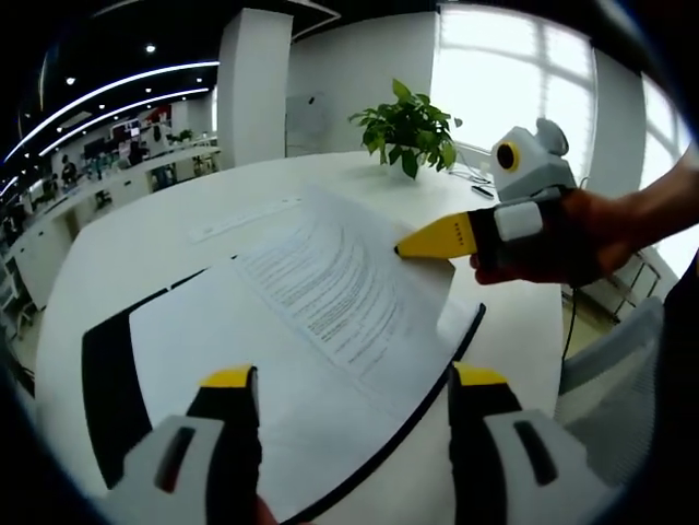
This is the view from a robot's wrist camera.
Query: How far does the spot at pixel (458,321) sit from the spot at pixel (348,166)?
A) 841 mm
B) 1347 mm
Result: A
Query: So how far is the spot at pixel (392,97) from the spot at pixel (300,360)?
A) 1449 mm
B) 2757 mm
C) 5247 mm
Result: B
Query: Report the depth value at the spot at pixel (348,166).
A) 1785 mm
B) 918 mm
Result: B
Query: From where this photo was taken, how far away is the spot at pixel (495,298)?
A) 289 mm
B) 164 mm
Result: A
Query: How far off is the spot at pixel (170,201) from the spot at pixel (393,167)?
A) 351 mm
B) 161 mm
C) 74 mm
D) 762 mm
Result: D
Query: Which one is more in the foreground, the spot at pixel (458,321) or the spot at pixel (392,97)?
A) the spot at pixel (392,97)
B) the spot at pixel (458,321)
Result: B
